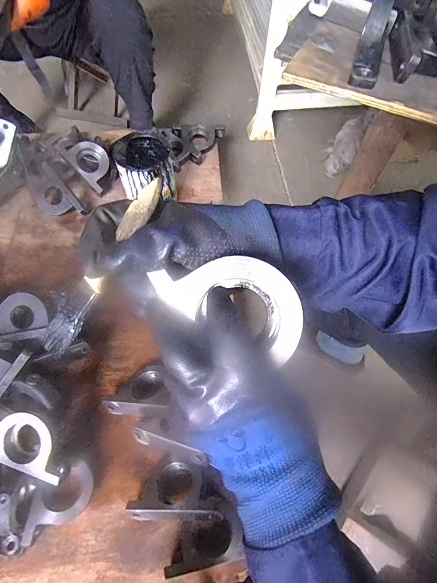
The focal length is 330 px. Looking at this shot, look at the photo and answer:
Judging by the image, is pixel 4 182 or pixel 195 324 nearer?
pixel 195 324

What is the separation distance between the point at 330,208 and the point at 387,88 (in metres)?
0.340

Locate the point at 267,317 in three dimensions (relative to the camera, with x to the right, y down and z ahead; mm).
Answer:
(36, 19, 237)

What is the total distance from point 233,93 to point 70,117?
61.3 cm

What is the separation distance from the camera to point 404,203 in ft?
0.884

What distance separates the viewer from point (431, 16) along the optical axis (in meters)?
0.499

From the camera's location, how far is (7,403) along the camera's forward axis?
1.831ft

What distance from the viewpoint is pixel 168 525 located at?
20.37 inches

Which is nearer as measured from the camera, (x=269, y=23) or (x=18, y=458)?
(x=18, y=458)

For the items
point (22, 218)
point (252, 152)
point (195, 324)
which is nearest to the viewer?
point (195, 324)

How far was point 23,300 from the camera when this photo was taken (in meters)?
0.597

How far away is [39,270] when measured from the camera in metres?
0.754

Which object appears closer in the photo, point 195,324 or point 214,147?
point 195,324

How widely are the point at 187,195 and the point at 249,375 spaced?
2.404 ft

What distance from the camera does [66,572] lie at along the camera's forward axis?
0.498m

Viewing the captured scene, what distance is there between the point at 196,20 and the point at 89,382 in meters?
1.722

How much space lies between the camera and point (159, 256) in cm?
22.6

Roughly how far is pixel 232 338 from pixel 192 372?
0.036 meters

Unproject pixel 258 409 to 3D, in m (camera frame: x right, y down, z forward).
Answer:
(0.025, 0.075, 0.208)

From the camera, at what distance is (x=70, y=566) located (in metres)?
0.502

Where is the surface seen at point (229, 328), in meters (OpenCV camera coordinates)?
(0.008, 0.026, 0.231)

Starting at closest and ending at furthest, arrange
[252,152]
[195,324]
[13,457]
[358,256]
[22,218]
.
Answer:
1. [195,324]
2. [358,256]
3. [13,457]
4. [22,218]
5. [252,152]

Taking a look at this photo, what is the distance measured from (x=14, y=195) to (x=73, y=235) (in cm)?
19.9
